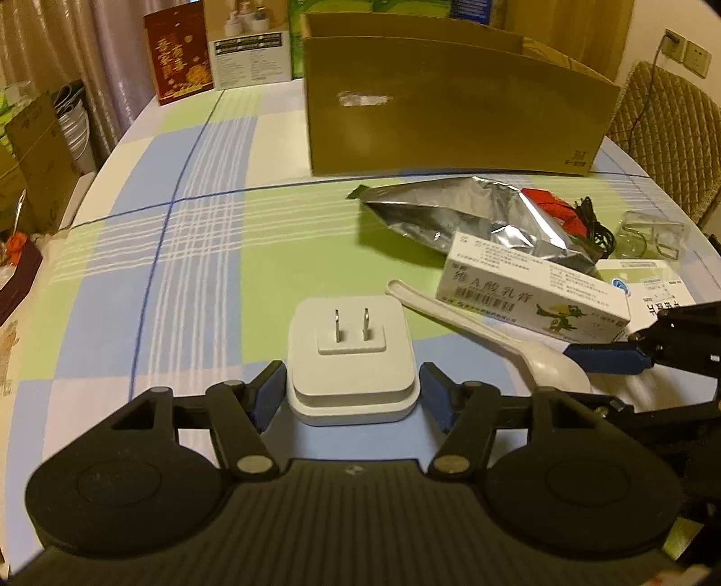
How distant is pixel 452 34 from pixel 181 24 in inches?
16.13

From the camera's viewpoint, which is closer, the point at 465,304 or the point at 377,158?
the point at 465,304

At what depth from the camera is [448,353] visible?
18.8 centimetres

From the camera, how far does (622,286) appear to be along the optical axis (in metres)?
0.19

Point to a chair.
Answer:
[667, 135]

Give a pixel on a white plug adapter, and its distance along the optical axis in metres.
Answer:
[352,356], 0.143 metres

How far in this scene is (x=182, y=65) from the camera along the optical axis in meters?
0.41

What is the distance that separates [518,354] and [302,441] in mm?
135

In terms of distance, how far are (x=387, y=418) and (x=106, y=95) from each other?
5.402 feet

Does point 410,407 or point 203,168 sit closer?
point 410,407

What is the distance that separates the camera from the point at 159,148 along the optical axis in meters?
0.34

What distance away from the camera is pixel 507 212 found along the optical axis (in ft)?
0.71

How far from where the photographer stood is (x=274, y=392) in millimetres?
125

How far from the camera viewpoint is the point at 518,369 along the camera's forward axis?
0.18 metres

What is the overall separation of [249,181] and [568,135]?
33.9 cm

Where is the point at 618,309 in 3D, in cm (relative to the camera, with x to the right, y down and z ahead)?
(16.1, 1.5, 15.8)

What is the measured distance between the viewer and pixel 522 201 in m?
0.21

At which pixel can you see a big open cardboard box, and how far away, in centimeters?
(451,117), 26.3 centimeters

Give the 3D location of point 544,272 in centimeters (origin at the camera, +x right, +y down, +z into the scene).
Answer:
(11.2, -0.8, 17.7)

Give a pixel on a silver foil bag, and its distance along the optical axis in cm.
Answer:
(473, 212), 21.2 cm

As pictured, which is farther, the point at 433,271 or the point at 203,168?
the point at 203,168
